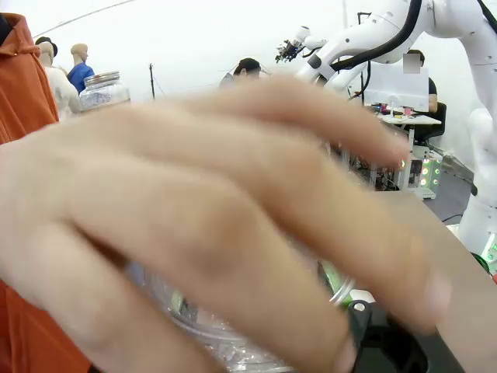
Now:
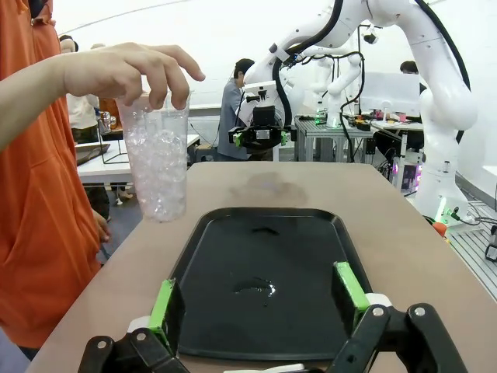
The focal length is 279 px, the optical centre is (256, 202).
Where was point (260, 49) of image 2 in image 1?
[252, 39]
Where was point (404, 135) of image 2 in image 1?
[412, 130]
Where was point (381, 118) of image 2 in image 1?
[388, 112]
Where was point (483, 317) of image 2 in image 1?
out of view
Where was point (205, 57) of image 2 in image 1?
[194, 50]
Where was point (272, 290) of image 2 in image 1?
out of view
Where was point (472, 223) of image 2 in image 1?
out of view
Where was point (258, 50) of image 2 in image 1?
[249, 40]
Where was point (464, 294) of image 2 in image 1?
out of view
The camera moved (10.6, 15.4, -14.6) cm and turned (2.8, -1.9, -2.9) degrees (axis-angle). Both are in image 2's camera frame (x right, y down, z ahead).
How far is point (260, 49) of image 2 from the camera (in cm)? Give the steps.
In image 1: (252, 39)
Lens distortion: too large to triangulate
Depth by eye ≈ 368.2 cm
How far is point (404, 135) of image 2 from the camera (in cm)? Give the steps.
In image 1: (412, 130)
Lens distortion: too large to triangulate
Depth by eye ≈ 220.9 cm
